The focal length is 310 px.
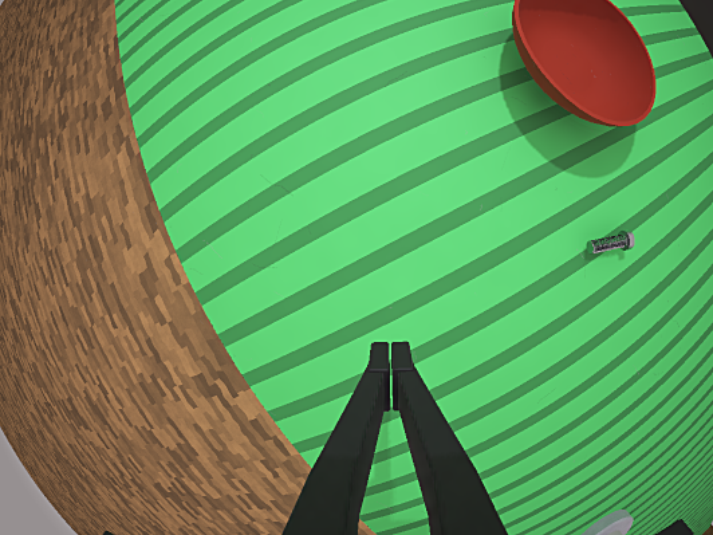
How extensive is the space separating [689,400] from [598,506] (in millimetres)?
168

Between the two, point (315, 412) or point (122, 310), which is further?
point (122, 310)

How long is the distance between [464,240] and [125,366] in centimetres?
132.6

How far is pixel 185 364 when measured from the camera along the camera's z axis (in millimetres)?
927

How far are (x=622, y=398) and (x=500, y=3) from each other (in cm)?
35.9

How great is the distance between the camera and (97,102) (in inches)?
33.09

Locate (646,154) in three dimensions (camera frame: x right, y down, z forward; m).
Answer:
(0.239, -0.092, 0.165)

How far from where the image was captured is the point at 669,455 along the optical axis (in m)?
0.198

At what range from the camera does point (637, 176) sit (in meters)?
0.169

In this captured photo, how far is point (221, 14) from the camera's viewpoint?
0.181 meters

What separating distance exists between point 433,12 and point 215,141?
0.185m

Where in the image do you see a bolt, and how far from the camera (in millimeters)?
(611, 243), 169 millimeters

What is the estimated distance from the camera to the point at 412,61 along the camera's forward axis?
17.7 cm

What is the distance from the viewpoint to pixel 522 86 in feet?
0.562

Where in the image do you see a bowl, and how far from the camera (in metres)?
(583, 51), 0.156 metres

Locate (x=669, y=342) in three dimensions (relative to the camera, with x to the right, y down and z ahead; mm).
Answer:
(296, 77, 183)

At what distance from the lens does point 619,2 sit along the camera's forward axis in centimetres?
14.2

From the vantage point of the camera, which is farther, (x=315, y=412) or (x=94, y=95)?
(x=94, y=95)
